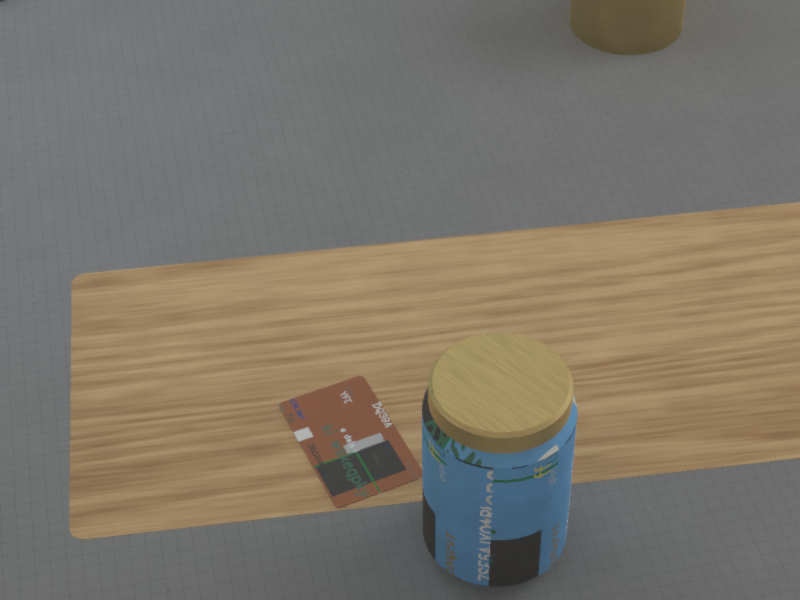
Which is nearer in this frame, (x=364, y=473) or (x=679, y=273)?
(x=364, y=473)

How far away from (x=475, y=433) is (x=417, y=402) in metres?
0.177

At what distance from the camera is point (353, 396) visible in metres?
0.968

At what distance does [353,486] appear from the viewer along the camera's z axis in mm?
919

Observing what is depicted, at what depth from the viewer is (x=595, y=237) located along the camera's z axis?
1.067 meters

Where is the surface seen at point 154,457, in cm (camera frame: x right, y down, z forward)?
(-13.8, 8.8, 93.7)

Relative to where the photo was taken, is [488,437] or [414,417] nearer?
[488,437]

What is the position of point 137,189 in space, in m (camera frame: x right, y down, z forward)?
(-0.174, -0.073, 1.107)

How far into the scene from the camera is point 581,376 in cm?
97.8

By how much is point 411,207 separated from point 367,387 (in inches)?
6.46

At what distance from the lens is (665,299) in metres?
1.025

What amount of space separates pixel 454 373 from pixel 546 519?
3.57 inches

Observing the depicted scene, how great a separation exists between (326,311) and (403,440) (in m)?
0.116

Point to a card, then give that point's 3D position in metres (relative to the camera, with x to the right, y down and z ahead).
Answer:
[350,441], at (-0.028, 0.080, 0.943)

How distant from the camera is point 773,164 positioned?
111.8 cm

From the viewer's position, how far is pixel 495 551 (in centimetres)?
84.3

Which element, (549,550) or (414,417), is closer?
(549,550)

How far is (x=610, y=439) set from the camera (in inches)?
37.12
